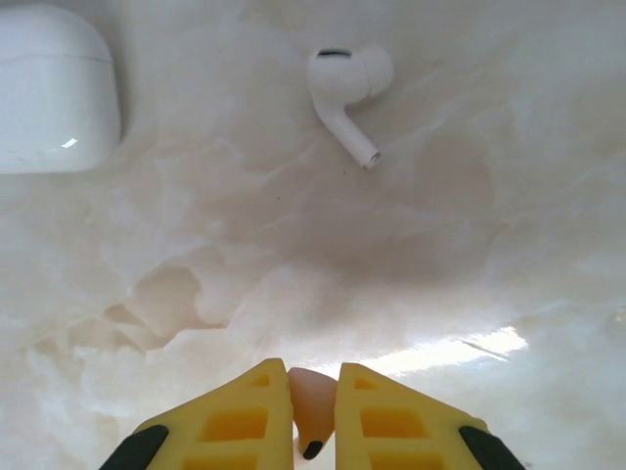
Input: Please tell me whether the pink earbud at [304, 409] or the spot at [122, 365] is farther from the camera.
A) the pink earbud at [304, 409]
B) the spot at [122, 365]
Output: B
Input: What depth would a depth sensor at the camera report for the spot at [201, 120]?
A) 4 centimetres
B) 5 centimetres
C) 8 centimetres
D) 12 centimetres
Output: D
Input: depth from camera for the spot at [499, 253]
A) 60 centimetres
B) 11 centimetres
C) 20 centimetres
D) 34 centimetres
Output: B
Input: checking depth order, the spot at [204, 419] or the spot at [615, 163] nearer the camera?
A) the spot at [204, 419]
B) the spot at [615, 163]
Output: A
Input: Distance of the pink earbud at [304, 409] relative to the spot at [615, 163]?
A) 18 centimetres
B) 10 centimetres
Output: B
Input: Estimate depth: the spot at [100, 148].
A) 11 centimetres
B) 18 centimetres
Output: A
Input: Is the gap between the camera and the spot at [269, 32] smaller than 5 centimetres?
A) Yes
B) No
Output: B
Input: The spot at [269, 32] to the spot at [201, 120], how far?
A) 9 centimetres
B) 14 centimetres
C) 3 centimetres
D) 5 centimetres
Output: C
